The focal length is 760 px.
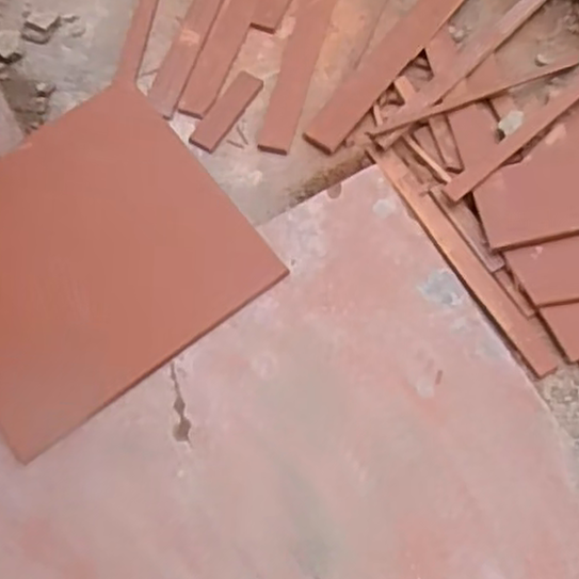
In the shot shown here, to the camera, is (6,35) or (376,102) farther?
(6,35)

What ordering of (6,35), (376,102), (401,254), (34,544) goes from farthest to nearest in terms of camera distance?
(6,35)
(376,102)
(401,254)
(34,544)

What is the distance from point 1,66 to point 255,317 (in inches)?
29.75

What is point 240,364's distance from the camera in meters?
1.193

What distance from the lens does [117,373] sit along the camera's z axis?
120.5 centimetres

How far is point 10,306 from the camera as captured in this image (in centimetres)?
126.5

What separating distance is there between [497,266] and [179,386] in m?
0.548

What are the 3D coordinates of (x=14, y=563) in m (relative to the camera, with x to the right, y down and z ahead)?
(-0.395, 0.395, 1.112)

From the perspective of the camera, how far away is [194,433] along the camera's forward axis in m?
1.156

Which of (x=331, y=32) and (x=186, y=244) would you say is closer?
(x=186, y=244)

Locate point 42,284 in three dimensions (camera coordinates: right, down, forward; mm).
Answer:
(-407, -9, 1277)

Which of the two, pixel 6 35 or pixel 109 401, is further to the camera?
pixel 6 35

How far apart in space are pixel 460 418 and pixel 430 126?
54.2 centimetres

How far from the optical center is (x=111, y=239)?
130.5 centimetres

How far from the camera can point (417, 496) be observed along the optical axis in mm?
1084

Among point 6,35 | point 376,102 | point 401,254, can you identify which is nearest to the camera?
point 401,254

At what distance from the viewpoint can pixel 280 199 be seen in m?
1.348

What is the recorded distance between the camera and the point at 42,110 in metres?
1.479

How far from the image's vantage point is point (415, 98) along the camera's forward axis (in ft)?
4.548

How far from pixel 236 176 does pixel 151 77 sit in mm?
288

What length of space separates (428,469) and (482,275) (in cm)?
33.2

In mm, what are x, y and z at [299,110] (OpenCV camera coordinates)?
(19, -337, 1430)

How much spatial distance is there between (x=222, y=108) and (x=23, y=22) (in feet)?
1.559
